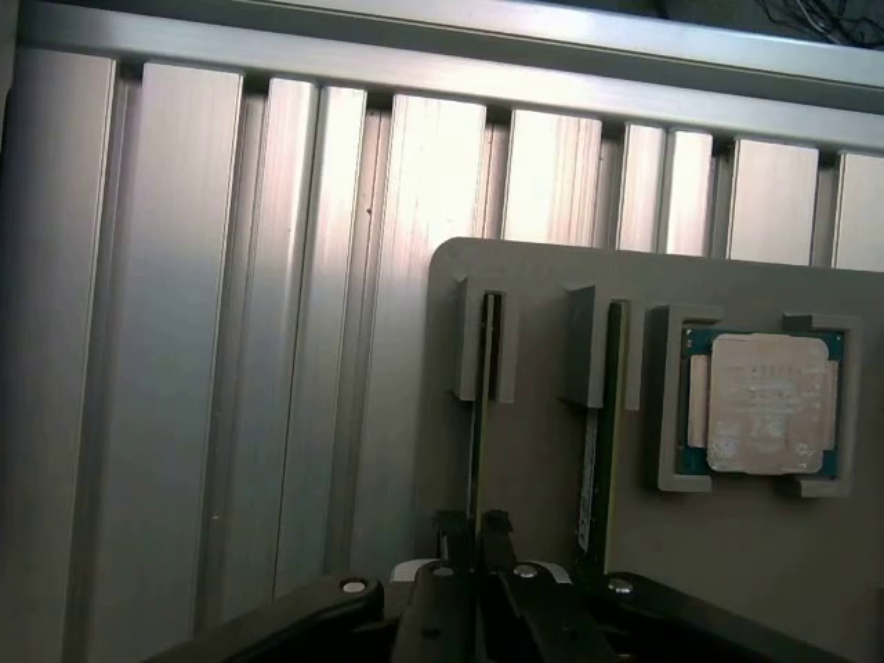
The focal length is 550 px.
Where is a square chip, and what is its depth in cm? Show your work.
Position in the image: (763, 405)
Edge pixels: (756, 474), (764, 333)
Span in the image = √((764 - 756)² + (474 - 333)²) = 141 px
True span ≈ 4.3 cm
Depth = focal length · true span / span in the image = 550 · 4.3 / 141 = 16.8 cm
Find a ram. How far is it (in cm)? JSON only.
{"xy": [481, 402], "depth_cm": 15.3}
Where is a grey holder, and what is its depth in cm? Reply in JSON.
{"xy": [553, 282], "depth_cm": 17.5}
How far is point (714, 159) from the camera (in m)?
0.191
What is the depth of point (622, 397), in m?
0.154
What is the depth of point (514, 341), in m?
0.152
